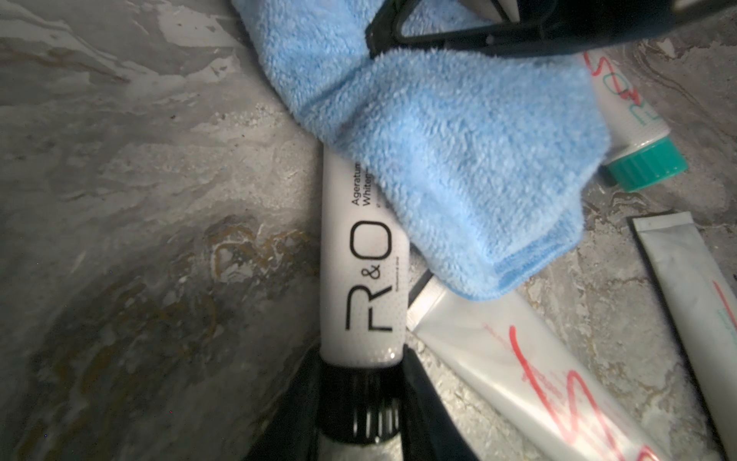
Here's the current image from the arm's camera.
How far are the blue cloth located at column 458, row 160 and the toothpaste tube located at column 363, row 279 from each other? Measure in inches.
1.9 in

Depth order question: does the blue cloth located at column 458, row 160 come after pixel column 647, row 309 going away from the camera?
no

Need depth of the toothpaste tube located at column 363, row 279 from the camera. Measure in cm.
8.7 cm

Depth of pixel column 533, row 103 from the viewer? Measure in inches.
3.3 in

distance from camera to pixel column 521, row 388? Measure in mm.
107 mm

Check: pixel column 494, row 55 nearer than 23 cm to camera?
yes

